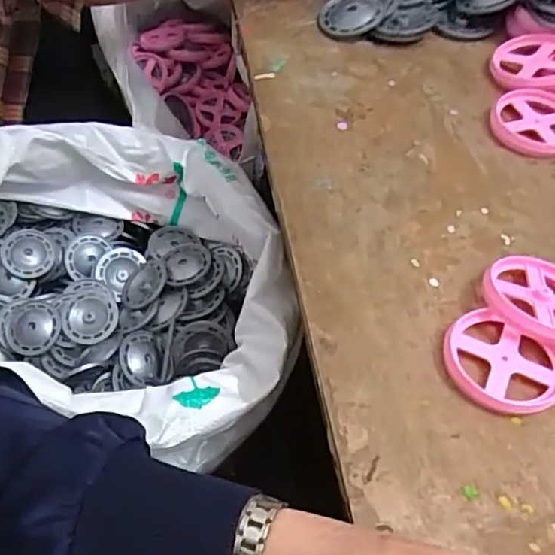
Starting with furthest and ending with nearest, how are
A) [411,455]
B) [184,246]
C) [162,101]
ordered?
[162,101] > [184,246] > [411,455]

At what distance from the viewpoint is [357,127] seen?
0.491m

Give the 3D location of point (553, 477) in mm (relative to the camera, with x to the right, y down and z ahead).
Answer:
(140, 105, 339)

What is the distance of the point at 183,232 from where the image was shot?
25.51 inches

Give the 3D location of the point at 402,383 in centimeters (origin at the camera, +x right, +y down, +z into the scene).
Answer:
(6.9, 6.2, 36.0)

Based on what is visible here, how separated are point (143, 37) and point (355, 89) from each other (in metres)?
0.463

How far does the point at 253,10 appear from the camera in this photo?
565 millimetres

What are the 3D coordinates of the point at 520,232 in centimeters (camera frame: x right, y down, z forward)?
(16.1, -3.0, 44.1)

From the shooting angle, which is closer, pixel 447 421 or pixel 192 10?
pixel 447 421

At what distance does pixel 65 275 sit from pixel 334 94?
1.070ft

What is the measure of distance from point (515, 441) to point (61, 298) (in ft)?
1.391

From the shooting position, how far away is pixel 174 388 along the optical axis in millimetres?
416

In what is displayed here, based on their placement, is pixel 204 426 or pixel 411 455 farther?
pixel 204 426

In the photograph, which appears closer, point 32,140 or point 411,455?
point 411,455

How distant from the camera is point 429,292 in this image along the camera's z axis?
1.317 feet

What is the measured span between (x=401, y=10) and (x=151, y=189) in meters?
0.299

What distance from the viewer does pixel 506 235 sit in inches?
17.25

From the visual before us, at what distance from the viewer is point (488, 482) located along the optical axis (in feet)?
1.089

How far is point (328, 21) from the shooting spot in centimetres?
56.2

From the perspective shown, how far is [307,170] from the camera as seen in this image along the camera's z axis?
1.497 ft

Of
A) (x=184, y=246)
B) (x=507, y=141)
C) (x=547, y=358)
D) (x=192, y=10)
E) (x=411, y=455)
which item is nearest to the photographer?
(x=411, y=455)

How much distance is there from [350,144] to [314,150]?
2.7cm

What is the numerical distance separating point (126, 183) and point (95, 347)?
197 millimetres
